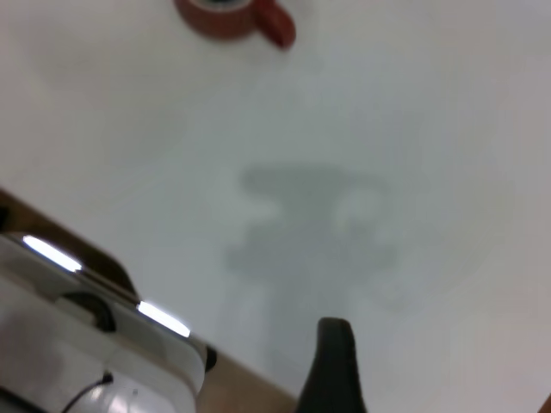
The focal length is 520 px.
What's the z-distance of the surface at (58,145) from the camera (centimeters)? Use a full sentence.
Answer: Looking through the camera, the surface at (58,145) is about 51.5 cm away.
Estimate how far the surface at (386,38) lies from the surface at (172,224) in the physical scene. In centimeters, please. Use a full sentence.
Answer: The real-world distance between the surface at (172,224) and the surface at (386,38) is approximately 28.5 cm.
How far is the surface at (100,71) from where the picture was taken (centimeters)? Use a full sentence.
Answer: Relative to the camera, the surface at (100,71) sits at a depth of 51.5 cm.
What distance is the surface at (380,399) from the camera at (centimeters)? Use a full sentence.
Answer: The distance from the camera to the surface at (380,399) is 54.1 cm.
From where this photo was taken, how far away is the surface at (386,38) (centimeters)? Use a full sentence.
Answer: The surface at (386,38) has a depth from the camera of 52.9 cm.
